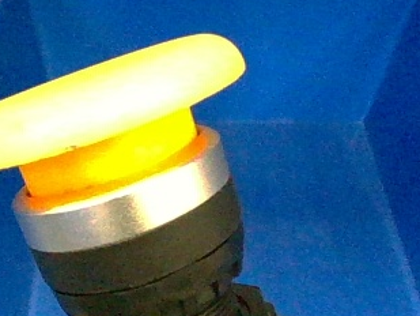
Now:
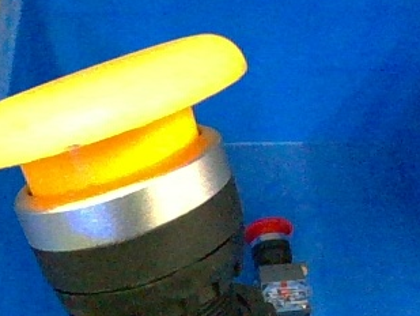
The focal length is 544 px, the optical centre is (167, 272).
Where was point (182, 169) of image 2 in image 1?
moved
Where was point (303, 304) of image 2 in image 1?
hidden
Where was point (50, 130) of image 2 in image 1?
moved
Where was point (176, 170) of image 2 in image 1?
moved
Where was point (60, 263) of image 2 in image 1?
on the gripper
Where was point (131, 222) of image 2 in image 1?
moved
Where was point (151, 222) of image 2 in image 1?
moved
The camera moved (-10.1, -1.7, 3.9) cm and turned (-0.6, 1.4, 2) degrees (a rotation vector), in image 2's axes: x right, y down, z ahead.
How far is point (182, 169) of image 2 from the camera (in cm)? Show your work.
Same point in image 1: it moved, so can't triangulate
Depth: about 6.7 cm
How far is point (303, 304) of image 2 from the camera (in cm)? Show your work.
Same point in image 1: hidden, so can't triangulate
Depth: about 38.1 cm
